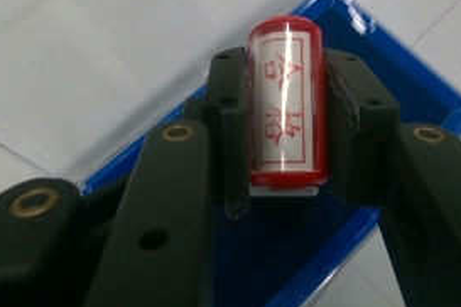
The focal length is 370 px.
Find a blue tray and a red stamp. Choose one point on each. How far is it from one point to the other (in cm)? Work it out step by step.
Blue tray: at (424, 93), depth: about 14.6 cm
Red stamp: at (286, 103), depth: about 10.0 cm
Gap in the image plane: about 5.9 cm
Depth gap = 14.6 - 10.0 = 4.6 cm
Straight-line distance = sqrt(gap in the image plane^2 + depth gap^2) = sqrt(5.9^2 + 4.6^2) = 7.5 cm
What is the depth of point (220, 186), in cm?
8.9
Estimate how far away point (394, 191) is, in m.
0.08
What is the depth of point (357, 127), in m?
0.08
